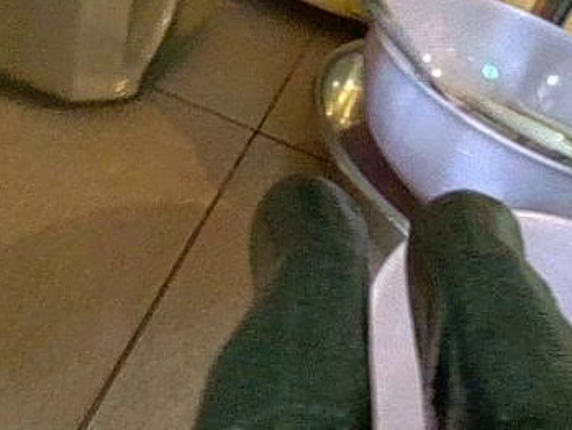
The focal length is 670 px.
Is the spot at pixel (99,230) nearer than 20 in to the camera or not?
Yep
What's the camera depth reading for the spot at pixel (207,10)?
Approx. 11.4 in
Estimate, in the real 3D scene, the distance from the spot at pixel (99,230) to the spot at pixel (207,10).
Approx. 4.7 in
Which one's nearer, the spot at pixel (302,137) or the spot at pixel (566,376)?
The spot at pixel (566,376)
I'm trying to figure out how much farther back the spot at pixel (97,77) is than the spot at pixel (354,386). Any idea?
Approx. 7.0 in
how far away is the spot at pixel (136,28) from the camera in this shot
Approx. 9.2 in
